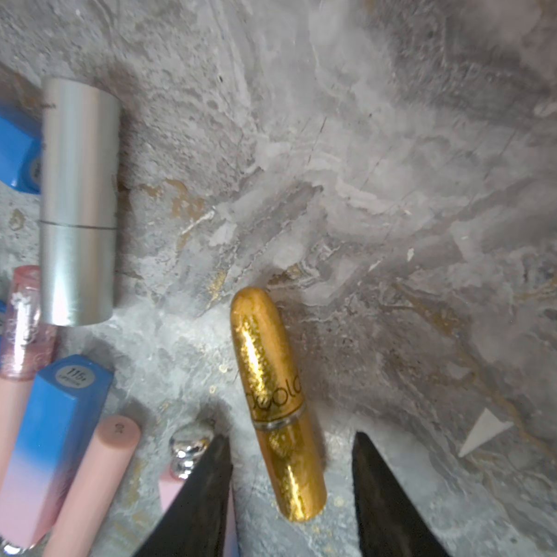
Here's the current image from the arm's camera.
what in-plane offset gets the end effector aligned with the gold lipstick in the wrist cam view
Left by 7 mm, up by 12 mm
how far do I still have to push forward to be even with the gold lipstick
8 mm
